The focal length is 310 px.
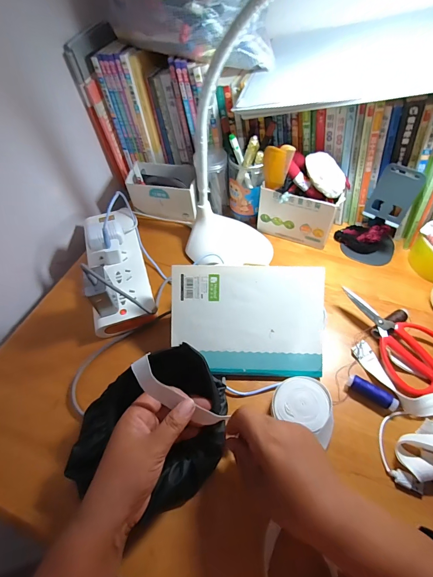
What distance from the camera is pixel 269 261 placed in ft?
1.693

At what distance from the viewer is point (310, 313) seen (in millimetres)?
400

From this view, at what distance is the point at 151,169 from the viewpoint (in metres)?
0.564

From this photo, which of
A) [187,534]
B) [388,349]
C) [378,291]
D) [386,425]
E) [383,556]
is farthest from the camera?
[378,291]

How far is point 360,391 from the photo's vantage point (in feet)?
1.257

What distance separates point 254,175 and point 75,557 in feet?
1.687

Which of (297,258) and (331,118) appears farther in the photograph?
(297,258)

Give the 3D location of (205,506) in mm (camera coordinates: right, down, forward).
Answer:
(-11, 232, 329)

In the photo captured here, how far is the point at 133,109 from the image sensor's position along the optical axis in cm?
51.7

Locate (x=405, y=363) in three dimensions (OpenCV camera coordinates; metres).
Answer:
(0.248, 0.098, 0.404)

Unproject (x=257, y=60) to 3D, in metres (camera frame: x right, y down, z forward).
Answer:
(0.058, -0.324, 0.438)

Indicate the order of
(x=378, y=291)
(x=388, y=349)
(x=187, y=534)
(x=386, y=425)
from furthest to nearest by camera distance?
(x=378, y=291) > (x=388, y=349) > (x=386, y=425) > (x=187, y=534)

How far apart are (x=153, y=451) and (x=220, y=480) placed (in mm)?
108

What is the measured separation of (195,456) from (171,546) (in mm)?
84

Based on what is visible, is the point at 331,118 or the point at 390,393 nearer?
the point at 390,393

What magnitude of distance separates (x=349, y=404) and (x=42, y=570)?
34.4cm

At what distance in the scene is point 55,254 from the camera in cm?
55.4

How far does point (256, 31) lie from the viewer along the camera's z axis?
0.430m

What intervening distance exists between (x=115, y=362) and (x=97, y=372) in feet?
0.088

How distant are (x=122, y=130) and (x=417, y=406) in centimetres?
61.5

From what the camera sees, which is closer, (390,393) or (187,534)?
(187,534)

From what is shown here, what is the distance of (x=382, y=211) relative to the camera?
1.573 feet

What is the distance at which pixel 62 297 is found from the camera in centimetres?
49.7
